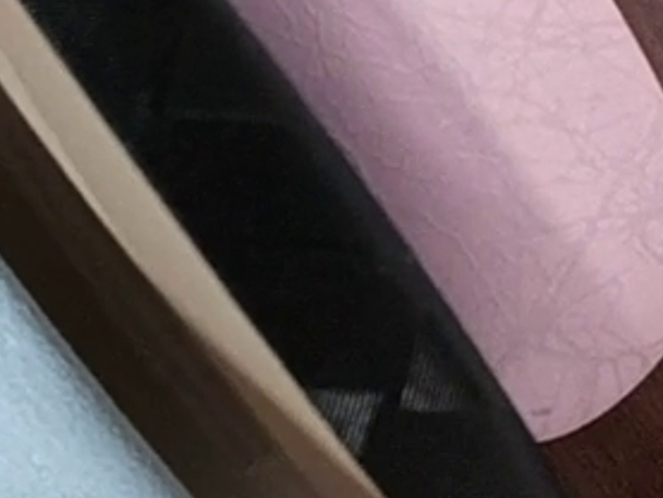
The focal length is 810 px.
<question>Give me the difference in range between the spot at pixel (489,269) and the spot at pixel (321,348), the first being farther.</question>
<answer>4.6 centimeters.</answer>
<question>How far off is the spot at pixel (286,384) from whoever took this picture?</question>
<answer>5.9 centimeters.</answer>
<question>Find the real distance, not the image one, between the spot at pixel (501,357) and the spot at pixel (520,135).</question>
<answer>2.9 centimeters.</answer>
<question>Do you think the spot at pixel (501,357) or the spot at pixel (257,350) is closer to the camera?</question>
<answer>The spot at pixel (257,350).</answer>
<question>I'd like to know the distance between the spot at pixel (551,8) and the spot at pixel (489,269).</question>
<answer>3.8 centimeters.</answer>
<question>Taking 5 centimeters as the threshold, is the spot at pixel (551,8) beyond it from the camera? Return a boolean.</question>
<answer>True</answer>
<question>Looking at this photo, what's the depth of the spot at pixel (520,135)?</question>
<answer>10.4 centimeters.</answer>
